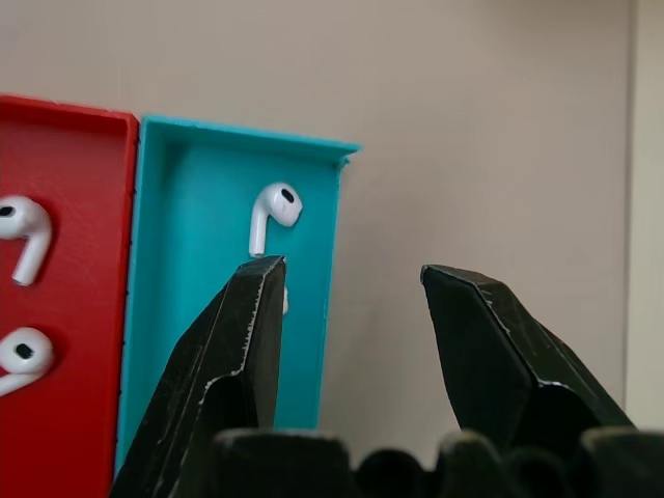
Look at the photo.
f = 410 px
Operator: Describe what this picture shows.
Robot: A black two-fingered gripper is held open above a pale surface, next to a red tray and a teal tray that hold white wireless earbuds.
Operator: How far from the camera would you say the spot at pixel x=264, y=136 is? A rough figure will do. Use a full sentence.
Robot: The spot at pixel x=264, y=136 has a depth from the camera of 6 in.
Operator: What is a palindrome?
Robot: A palindrome is a word or phrase that reads the same forwards and backwards, such as "level".
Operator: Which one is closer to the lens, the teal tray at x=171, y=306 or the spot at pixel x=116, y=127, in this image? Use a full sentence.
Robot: In the comparison between the teal tray at x=171, y=306 and the spot at pixel x=116, y=127, the closer to the camera is the spot at pixel x=116, y=127.
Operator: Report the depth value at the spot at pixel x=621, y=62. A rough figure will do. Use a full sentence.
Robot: The spot at pixel x=621, y=62 lies at roughly 9 in from the camera.
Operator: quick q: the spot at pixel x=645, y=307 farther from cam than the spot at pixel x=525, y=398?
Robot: yes
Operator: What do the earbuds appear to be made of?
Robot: Glossy white plastic
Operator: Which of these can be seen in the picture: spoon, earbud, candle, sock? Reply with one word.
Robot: Earbud
